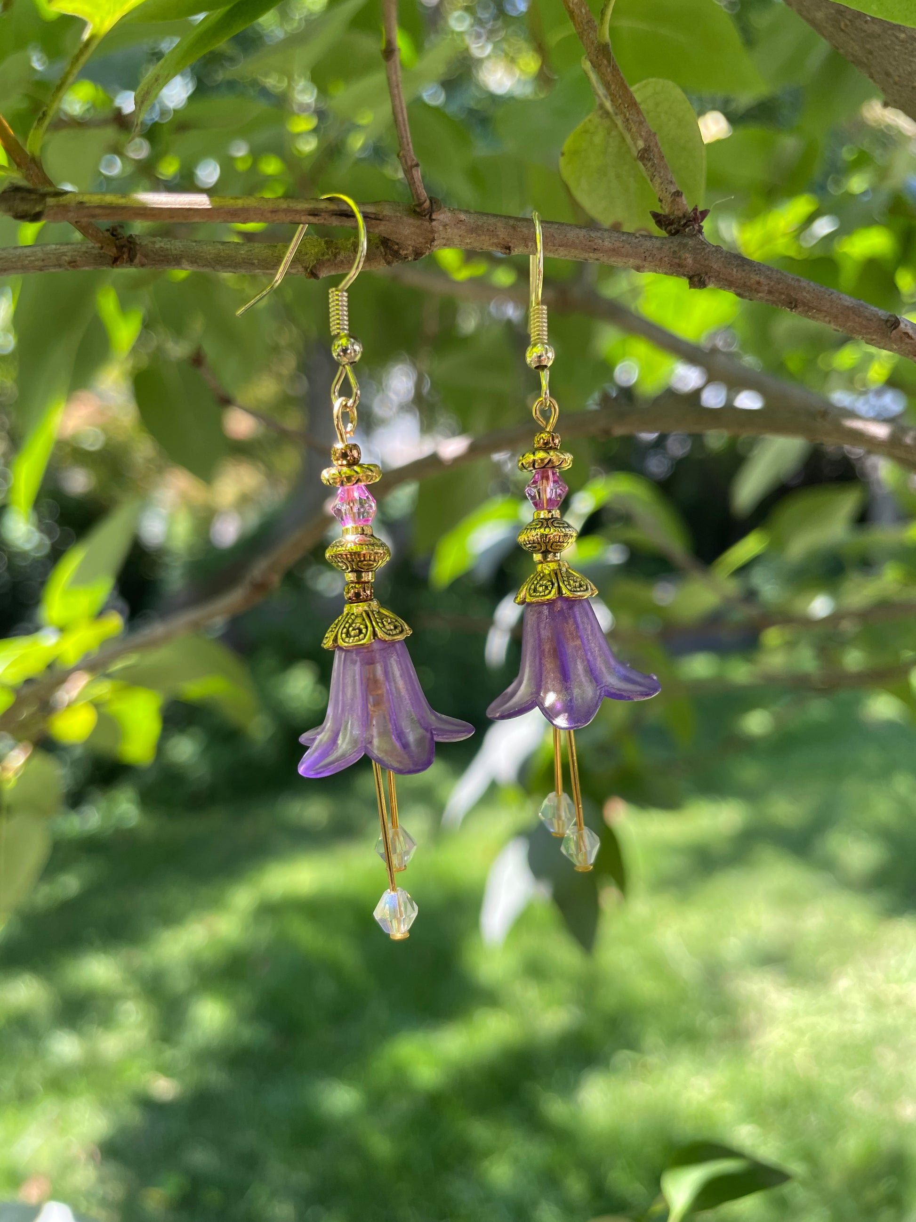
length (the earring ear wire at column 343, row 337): 2.2 centimeters.
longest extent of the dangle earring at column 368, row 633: 6.6 centimeters.
